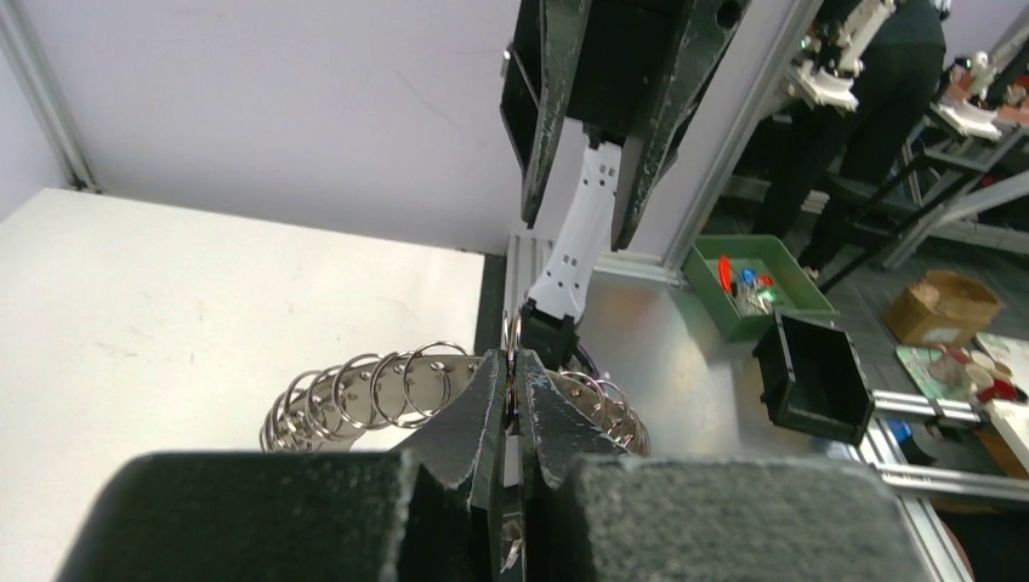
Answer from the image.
(1) For a person standing where the camera is and facing the same way, which hand, left or right, is farther from the green bin seen at (759, 254)?
Solution: Left
(2) In a 1x2 grid whose cells are indexed by increasing x, which cell contains the cardboard box seen at (944, 308), column 1 or column 0?
Solution: Column 1
